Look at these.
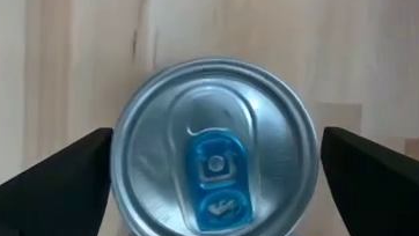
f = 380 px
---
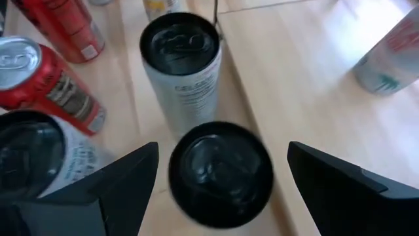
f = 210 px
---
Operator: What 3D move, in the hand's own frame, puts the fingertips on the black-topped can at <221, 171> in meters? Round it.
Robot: 0.00 m to the left, 0.01 m down and 0.00 m back, relative to the hand.
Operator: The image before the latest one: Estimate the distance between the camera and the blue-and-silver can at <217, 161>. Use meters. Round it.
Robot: It's 0.10 m away.
